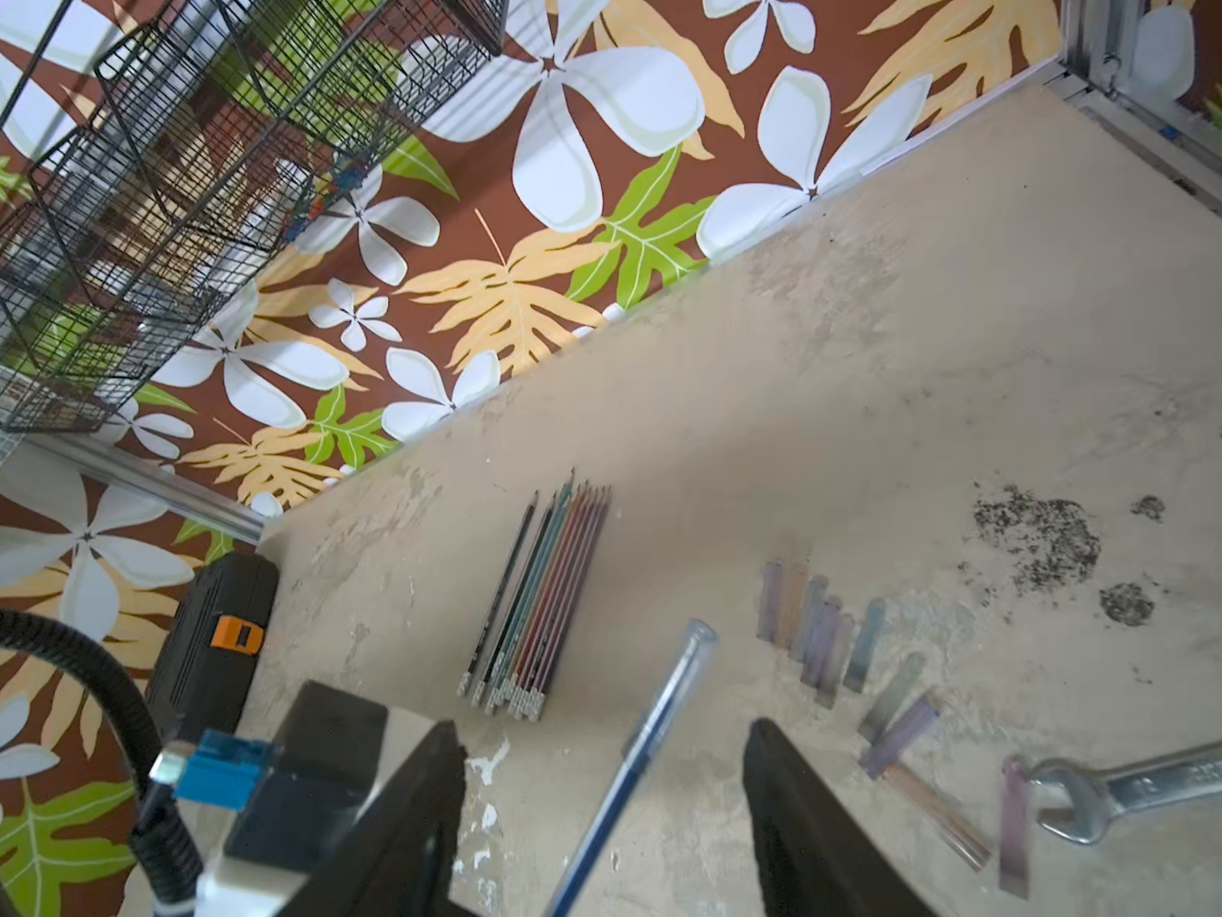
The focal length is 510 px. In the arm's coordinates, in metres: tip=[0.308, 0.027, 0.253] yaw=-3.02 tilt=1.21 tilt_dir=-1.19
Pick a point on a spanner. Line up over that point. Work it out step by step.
Spanner: at (1179, 771)
Where the gripper would land: (873, 840)
Offset right in the image: about 0.123 m
Offset up in the image: about 0.019 m
Image right, in the arm's axes = (cos(yaw), sin(yaw)) = (cos(-3.02), sin(-3.02)) = (-0.993, -0.121)
Image up, in the arm's axes = (-sin(yaw), cos(yaw)) = (0.121, -0.993)
Move = offset right * image right + offset up * image up = 0.123 * (-0.993, -0.121) + 0.019 * (0.121, -0.993) = (-0.120, -0.034) m
Target = tip + move = (0.308, 0.027) + (-0.120, -0.034) = (0.188, -0.007) m
Length of the move = sqrt((-0.120)^2 + (-0.034)^2) = 0.125 m
Lined up before moving (within 0.02 m)? 0.125 >= 0.02, so no
